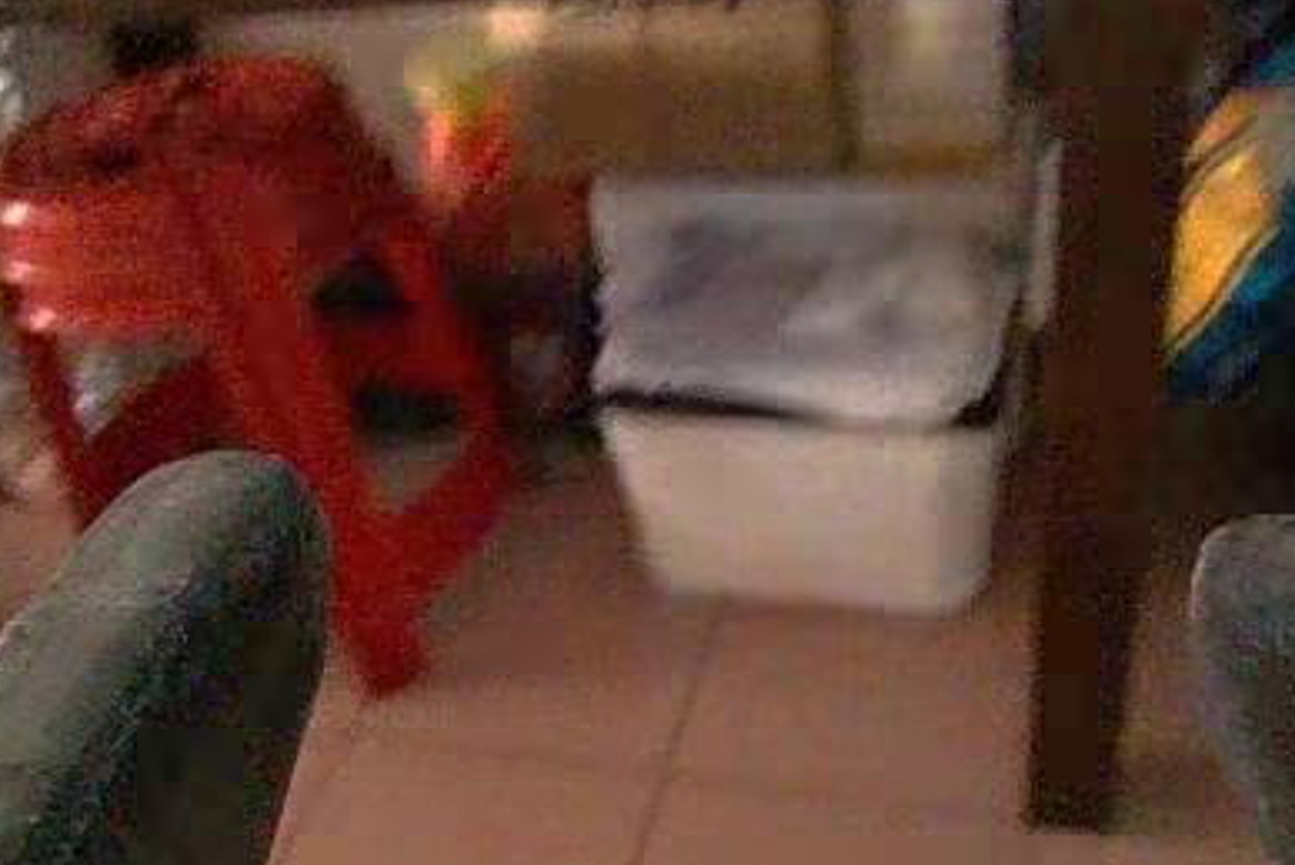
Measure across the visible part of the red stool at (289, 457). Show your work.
Actual size ≈ 54.0 cm
Edge pixels: (137, 77), (381, 688)
Apparent size = √((381 − 137)² + (688 − 77)²) = 658 px
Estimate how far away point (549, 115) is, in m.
1.211
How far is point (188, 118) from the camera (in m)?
1.021
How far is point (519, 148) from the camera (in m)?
1.245
